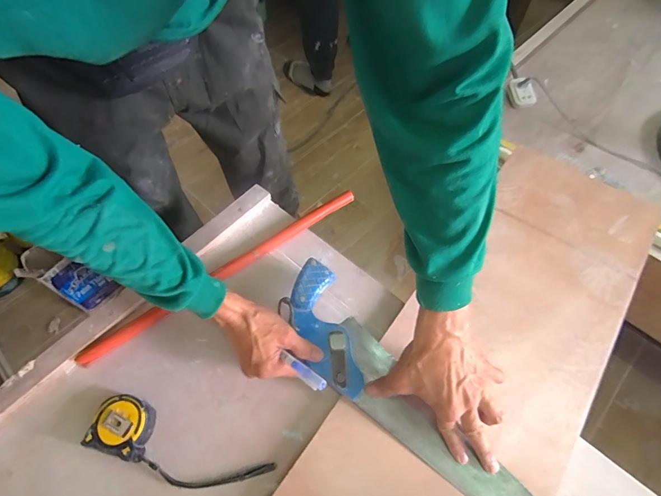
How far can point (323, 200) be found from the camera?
54.21 inches

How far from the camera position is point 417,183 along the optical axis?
1.096ft

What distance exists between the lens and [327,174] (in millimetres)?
1413

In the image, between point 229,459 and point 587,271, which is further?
point 587,271

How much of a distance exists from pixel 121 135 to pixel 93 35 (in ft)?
0.925

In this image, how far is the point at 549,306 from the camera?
0.551m

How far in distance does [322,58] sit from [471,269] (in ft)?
4.461

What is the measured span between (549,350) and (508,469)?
16.4cm

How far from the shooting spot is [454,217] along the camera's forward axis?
333mm

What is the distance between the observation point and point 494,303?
1.784ft

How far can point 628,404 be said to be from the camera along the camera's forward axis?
1.026 meters

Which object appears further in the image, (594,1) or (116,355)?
(594,1)

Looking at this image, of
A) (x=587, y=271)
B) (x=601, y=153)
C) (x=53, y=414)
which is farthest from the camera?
(x=601, y=153)

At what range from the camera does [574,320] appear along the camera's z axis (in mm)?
538

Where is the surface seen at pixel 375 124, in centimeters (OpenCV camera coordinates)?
(4.0, -11.3, 34.0)

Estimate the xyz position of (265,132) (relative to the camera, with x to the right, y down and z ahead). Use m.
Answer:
(-0.128, -0.221, 0.702)

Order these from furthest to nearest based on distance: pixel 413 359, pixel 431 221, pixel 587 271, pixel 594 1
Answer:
pixel 594 1
pixel 587 271
pixel 413 359
pixel 431 221

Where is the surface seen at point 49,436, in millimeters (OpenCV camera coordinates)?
(-349, 234, 436)

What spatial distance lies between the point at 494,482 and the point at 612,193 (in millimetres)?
491

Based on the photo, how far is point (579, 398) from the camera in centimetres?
48.0

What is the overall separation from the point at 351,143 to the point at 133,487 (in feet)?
4.155

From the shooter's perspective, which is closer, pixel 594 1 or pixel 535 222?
pixel 535 222

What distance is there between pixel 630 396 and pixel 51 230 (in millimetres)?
1333
